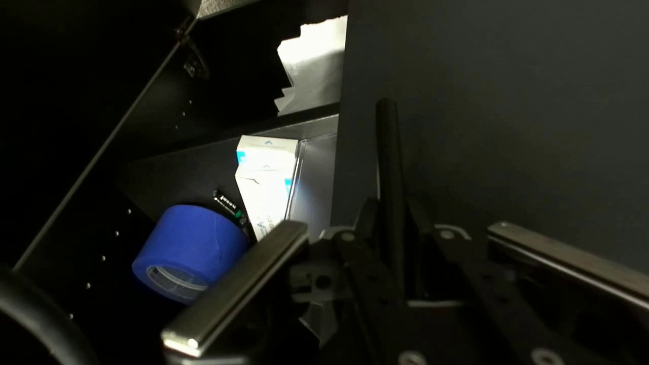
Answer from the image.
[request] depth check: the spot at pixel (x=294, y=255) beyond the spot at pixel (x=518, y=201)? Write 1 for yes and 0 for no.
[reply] 0
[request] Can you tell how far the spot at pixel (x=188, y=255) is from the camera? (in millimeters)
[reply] about 396 millimeters
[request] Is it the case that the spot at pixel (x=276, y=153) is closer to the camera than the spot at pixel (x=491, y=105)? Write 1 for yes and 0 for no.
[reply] 0
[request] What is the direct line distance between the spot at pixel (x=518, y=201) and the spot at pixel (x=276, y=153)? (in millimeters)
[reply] about 208 millimeters
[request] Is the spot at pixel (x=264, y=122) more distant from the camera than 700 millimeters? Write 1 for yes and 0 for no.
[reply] 0
